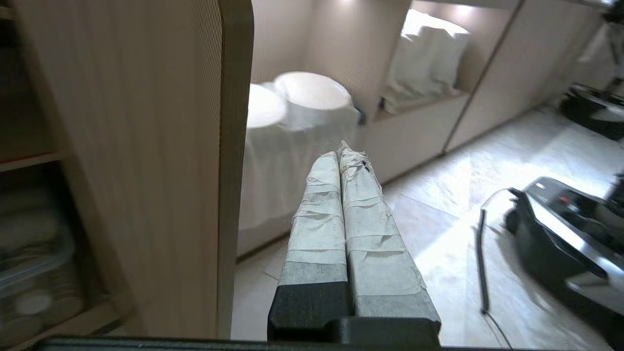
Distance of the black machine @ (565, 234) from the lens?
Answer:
111 cm
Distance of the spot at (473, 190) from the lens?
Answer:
160 cm
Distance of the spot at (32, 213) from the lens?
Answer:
70 cm
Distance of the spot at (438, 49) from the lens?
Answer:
129 cm
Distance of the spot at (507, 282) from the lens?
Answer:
117 cm
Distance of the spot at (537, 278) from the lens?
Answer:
118 cm
